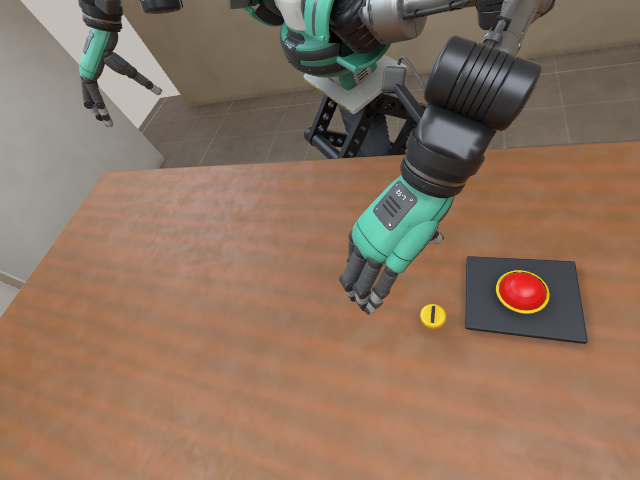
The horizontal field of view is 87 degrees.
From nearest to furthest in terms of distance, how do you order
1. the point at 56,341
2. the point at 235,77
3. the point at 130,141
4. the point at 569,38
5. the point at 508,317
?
the point at 508,317
the point at 56,341
the point at 569,38
the point at 130,141
the point at 235,77

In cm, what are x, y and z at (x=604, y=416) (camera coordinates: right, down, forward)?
(34.6, 21.4, 41.0)

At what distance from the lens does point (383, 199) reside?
0.33m

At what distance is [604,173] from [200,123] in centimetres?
296.7

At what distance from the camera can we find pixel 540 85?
2.01m

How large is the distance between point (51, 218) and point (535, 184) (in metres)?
2.47

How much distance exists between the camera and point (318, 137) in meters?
1.15

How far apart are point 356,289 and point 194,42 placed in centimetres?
290.7

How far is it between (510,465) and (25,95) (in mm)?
2634

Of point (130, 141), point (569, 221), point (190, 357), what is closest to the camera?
point (569, 221)

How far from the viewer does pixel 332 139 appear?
4.122 ft

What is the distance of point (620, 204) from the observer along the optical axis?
1.775 feet

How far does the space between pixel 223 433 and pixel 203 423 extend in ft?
0.14

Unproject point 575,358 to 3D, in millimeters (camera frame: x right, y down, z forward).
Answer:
(341, 158, 450)

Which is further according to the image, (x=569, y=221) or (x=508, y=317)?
(x=569, y=221)

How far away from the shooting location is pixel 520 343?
0.48 m

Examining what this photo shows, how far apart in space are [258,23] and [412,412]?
2636 millimetres

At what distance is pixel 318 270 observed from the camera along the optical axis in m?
0.65

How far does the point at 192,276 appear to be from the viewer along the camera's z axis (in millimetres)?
733

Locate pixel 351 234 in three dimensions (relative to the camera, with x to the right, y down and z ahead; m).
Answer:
(0.034, -0.006, 0.364)

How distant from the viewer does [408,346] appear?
521mm

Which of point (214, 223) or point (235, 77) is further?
point (235, 77)

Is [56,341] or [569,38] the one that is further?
[569,38]
